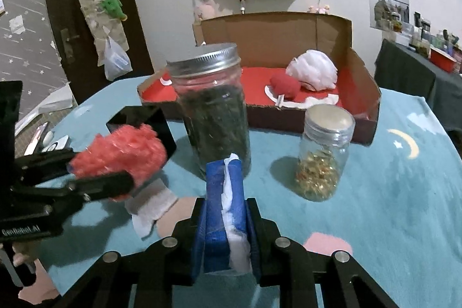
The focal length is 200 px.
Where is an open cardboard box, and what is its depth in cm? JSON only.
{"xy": [363, 84], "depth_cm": 21.7}
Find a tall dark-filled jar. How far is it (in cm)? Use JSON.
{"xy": [213, 110], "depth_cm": 14.4}
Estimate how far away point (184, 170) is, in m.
0.22
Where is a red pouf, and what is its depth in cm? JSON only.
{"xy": [285, 85], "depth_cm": 29.3}
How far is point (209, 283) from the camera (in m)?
0.12
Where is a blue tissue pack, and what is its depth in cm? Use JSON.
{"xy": [224, 202], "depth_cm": 10.9}
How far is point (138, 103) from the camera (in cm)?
40.5
